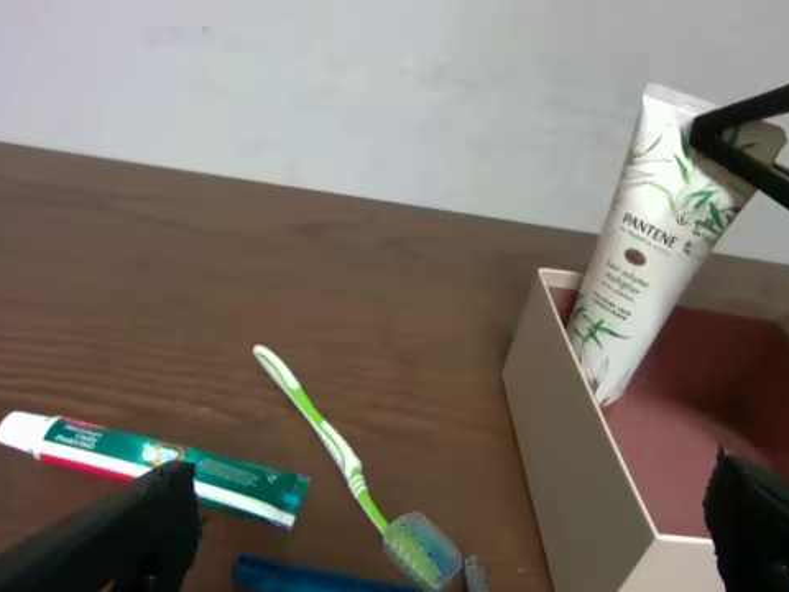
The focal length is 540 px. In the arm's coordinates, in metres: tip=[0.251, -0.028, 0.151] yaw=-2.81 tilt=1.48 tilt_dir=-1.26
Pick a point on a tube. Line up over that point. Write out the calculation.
Tube: at (247, 487)
Spot straight below the gripper: below the image
Gap right in the image ≈ -0.060 m
Gap up in the image ≈ 0.107 m
Image right, in the arm's axes = (cos(yaw), sin(yaw)) = (cos(-2.81), sin(-2.81)) = (-0.946, -0.326)
Image up, in the arm's axes = (-sin(yaw), cos(yaw)) = (0.326, -0.946)
Move = gap right · image right + gap up · image up = -0.060 · (-0.946, -0.326) + 0.107 · (0.326, -0.946) = (0.092, -0.082) m
New position = tip + move = (0.251, -0.028) + (0.092, -0.082) = (0.343, -0.110) m
Distance to move = √(0.092² + (-0.082)²) = 0.123 m
Lined up before the move (within 0.02 m)? 0.123 ≥ 0.02, so no
